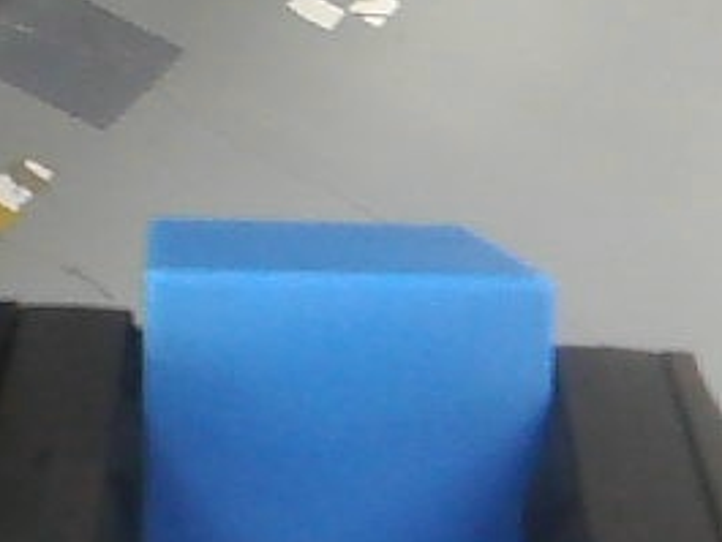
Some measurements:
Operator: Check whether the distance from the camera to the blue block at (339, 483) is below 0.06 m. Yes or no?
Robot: No.
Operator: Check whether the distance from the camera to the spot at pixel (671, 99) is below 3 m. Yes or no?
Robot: Yes.
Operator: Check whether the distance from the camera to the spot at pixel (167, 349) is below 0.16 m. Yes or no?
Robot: Yes.
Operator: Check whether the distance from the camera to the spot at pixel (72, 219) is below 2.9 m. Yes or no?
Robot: Yes.
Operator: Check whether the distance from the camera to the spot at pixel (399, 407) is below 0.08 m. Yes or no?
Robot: No.
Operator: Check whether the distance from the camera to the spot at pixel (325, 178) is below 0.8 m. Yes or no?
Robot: No.
